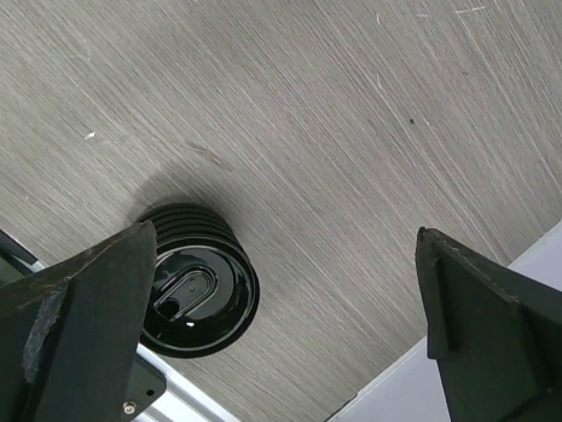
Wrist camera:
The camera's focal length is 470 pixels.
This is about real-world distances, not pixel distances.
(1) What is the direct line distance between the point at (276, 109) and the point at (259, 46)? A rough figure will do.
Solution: 2 inches
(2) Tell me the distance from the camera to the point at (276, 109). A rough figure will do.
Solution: 14 inches
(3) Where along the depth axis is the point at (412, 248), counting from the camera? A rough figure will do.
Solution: 17 inches
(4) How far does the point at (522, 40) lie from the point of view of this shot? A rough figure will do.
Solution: 15 inches
